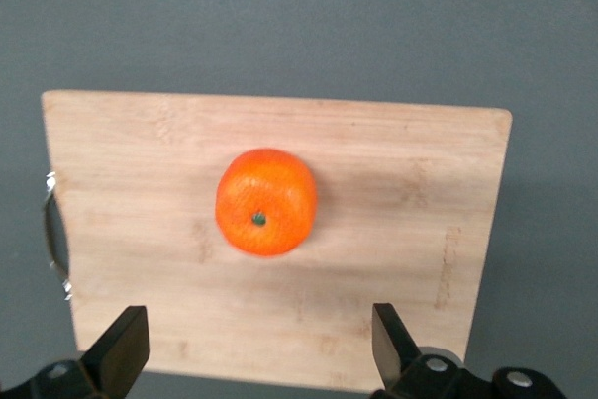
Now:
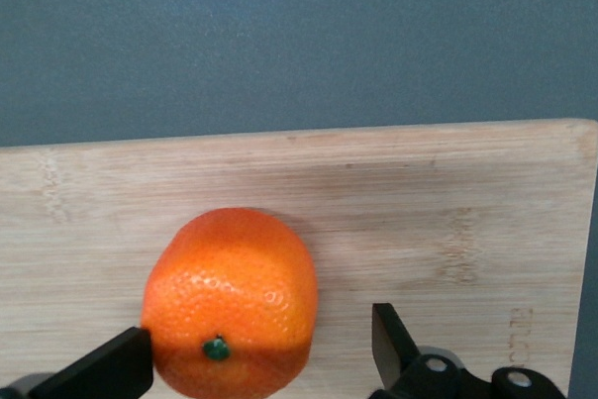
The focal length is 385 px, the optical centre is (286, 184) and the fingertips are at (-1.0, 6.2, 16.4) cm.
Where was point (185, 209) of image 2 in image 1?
[247, 142]
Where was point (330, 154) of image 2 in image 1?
[342, 116]
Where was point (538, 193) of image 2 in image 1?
[469, 153]
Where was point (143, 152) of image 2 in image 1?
[225, 103]
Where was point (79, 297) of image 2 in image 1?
[170, 194]
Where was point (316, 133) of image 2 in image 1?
[335, 101]
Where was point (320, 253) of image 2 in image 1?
[329, 179]
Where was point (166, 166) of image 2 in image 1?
[239, 113]
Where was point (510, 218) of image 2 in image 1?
[451, 167]
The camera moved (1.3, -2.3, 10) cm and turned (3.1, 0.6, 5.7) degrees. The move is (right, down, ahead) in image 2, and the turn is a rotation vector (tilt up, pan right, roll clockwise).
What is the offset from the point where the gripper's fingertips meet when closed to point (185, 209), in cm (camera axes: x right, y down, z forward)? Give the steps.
Same point in image 1: (247, 142)
Lens distortion: small
With the camera's turn undone = (247, 142) rotated by (-3.1, -0.6, -5.7) degrees = (240, 167)
Shift in x = 240 - 185 = 55 px
Pixels from centre = 240 - 286 = -46 px
Depth = (focal length · move right - pixels from centre · move ahead) / shift = (385 · 1.3 - (-46) · 10) / 55 = (500.5 - (-460)) / 55 = 960.5 / 55 = 17.5 cm
Right of the camera = (x - centre x) · depth / focal length = (185 - 286) · 17.5 / 385 = -4.6 cm
Down from the camera = (y - centre y) · depth / focal length = (209 - 184) · 17.5 / 385 = 1.1 cm
Offset = (right, down, depth) - fingertips = (-4.6, 1.1, 17.5) - (-1.0, 6.2, 16.4) = (-3.6, -5.1, 1.1) cm
Between the fingers? no
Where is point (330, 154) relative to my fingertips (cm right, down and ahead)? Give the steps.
Same point in image 1: (342, 116)
Lens distortion: small
With the camera's turn undone = (342, 116) rotated by (-3.1, -0.6, -5.7) degrees = (332, 132)
Shift in y = 132 - 154 = -22 px
Pixels from centre = 132 - 184 = -52 px
Depth = (focal length · move down - pixels from centre · move ahead) / shift = (385 · (-2.3) - (-52) · 10) / (-22) = (-885.5 - (-520)) / (-22) = -365.5 / (-22) = 16.6 cm
Right of the camera = (x - centre x) · depth / focal length = (330 - 286) · 16.6 / 385 = 1.9 cm
Down from the camera = (y - centre y) · depth / focal length = (154 - 184) · 16.6 / 385 = -1.3 cm
Offset = (right, down, depth) - fingertips = (1.9, -1.3, 16.6) - (-1.0, 6.2, 16.4) = (2.9, -7.5, 0.2) cm
Between the fingers? no
